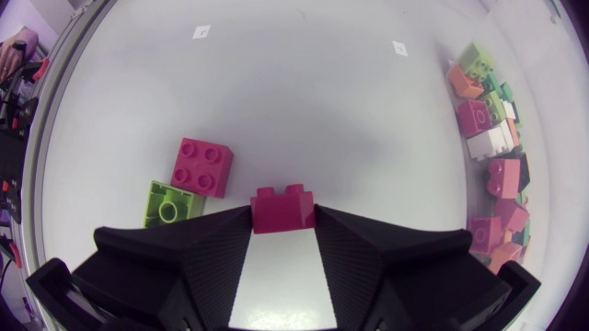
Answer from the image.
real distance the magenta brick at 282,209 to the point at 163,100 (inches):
5.0
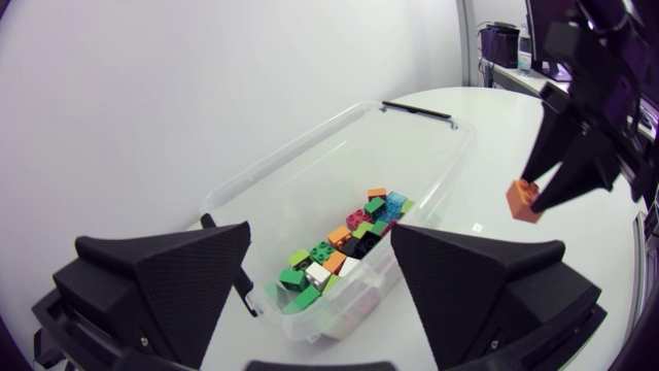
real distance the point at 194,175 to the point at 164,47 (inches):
11.1
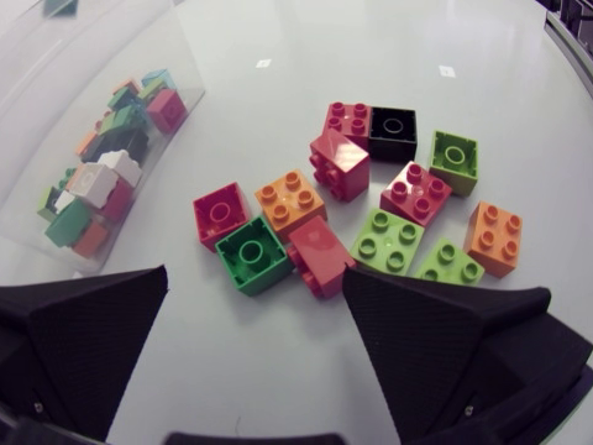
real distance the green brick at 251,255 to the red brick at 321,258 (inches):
1.7
